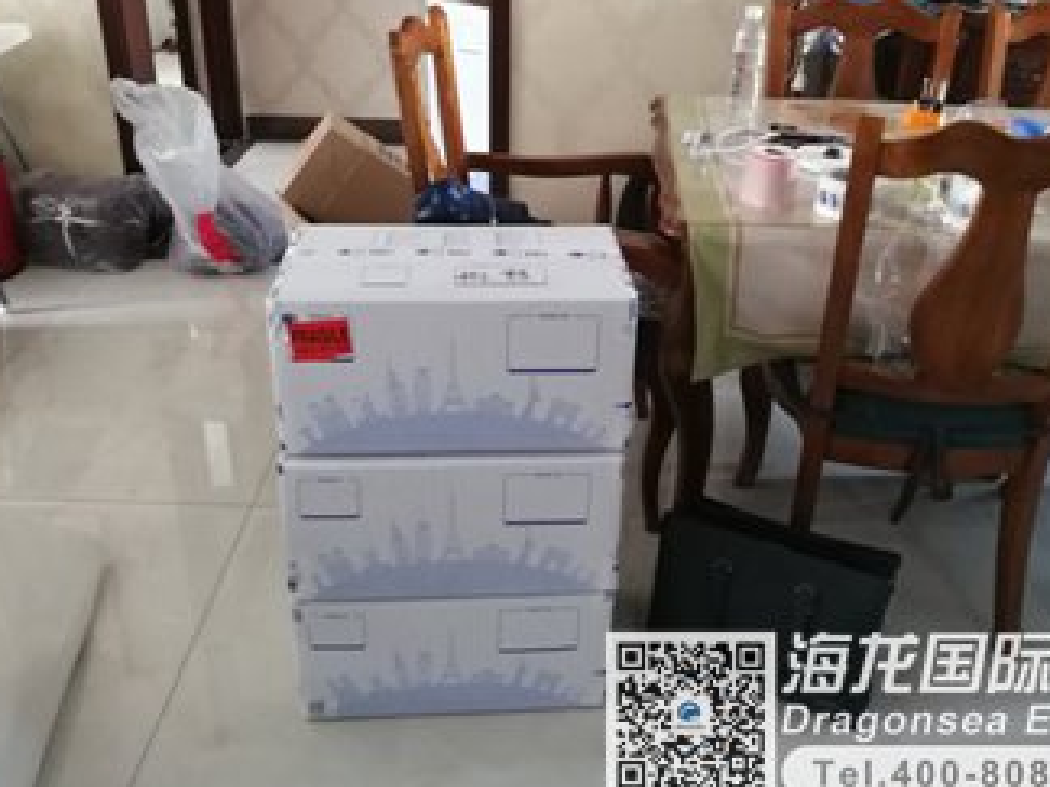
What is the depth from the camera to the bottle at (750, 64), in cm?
216.5
